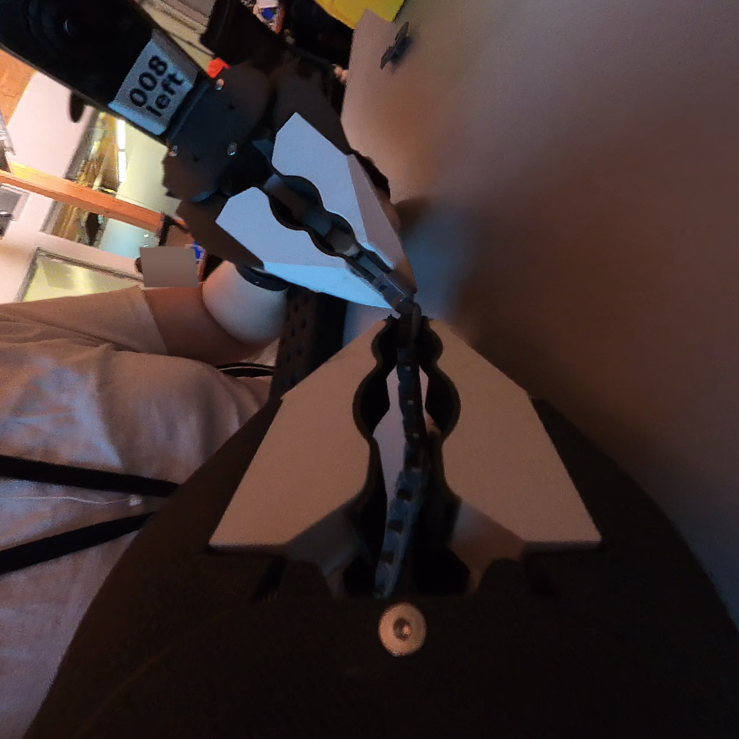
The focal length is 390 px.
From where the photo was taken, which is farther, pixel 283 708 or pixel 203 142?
pixel 203 142

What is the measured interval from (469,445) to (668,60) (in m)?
0.123

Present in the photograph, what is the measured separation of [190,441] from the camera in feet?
1.184

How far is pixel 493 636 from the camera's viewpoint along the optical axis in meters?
0.049

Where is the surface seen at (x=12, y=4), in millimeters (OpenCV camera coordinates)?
(-115, -120, 139)

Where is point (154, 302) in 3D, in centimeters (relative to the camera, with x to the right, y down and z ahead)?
(-20.7, -6.6, 41.2)

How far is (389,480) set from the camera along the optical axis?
0.185 metres

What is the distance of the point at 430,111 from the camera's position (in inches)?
9.12

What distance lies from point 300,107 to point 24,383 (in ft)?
1.033

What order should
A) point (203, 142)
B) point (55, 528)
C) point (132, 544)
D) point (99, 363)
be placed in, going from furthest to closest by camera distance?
point (99, 363) > point (55, 528) > point (203, 142) > point (132, 544)

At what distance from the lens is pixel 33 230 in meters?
4.600

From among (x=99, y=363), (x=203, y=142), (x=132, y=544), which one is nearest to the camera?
(x=132, y=544)

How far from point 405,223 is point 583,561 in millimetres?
207

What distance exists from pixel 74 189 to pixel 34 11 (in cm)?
515.9

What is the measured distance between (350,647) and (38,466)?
35.0 centimetres

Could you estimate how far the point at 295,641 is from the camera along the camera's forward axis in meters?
0.052

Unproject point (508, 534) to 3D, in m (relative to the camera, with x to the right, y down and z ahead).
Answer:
(0.024, 0.027, 0.064)

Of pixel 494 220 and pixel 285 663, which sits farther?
pixel 494 220

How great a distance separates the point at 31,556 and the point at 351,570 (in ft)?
0.814

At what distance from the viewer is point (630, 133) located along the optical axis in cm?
10.7

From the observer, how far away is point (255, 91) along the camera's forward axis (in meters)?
0.188

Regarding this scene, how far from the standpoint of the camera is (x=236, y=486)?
0.254 ft

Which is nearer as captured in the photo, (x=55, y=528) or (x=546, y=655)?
(x=546, y=655)
